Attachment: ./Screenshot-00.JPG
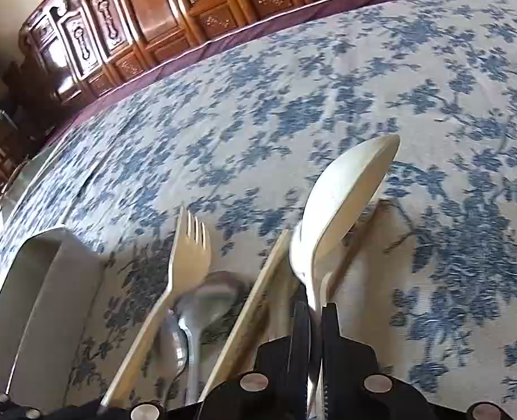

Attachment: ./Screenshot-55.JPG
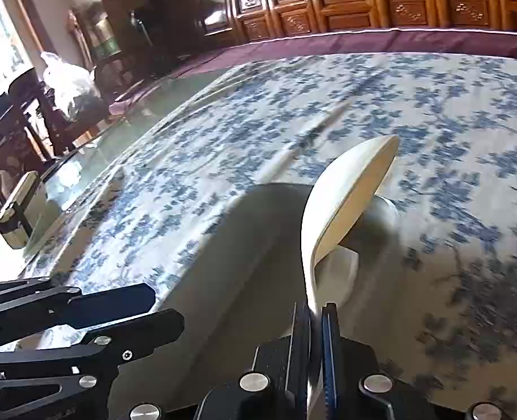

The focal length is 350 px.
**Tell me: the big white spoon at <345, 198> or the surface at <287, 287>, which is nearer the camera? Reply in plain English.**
For the big white spoon at <345, 198> versus the surface at <287, 287>, closer to the camera is the big white spoon at <345, 198>.

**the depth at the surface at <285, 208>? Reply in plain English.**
The surface at <285, 208> is at a depth of 10.5in.

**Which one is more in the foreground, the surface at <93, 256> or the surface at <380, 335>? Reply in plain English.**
Between the surface at <93, 256> and the surface at <380, 335>, the lens is nearest to the surface at <380, 335>.

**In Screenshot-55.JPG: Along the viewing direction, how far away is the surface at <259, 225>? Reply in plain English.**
The picture puts the surface at <259, 225> at a depth of 10.6in.

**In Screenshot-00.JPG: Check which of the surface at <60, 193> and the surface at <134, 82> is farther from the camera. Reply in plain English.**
Between the surface at <134, 82> and the surface at <60, 193>, the one that lies farther from the camera is the surface at <134, 82>.

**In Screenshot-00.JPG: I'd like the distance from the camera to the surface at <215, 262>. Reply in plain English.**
The distance between the camera and the surface at <215, 262> comes out to 9.5in.

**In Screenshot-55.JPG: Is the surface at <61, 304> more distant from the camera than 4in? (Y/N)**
Y

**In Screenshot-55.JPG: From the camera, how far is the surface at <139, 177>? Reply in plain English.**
In camera coordinates, the surface at <139, 177> has a depth of 19.9in.

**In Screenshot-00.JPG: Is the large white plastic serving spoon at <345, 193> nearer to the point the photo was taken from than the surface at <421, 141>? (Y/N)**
Y

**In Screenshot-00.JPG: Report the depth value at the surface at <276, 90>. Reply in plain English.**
The range from the camera to the surface at <276, 90> is 14.7in.

